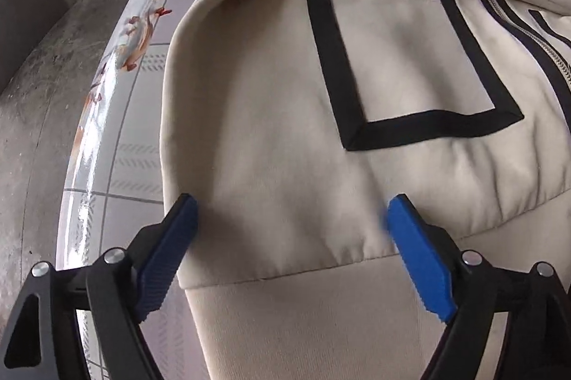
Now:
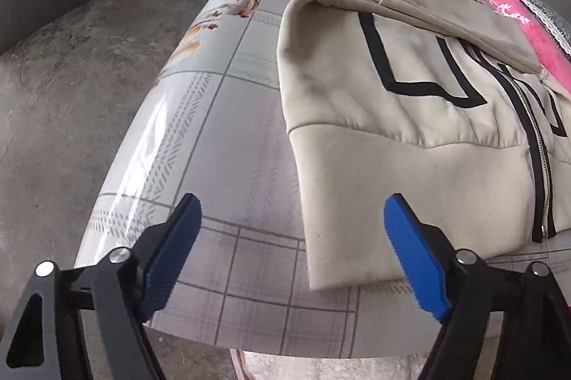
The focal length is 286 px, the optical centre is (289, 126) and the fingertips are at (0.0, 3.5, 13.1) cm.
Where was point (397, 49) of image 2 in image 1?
[368, 49]
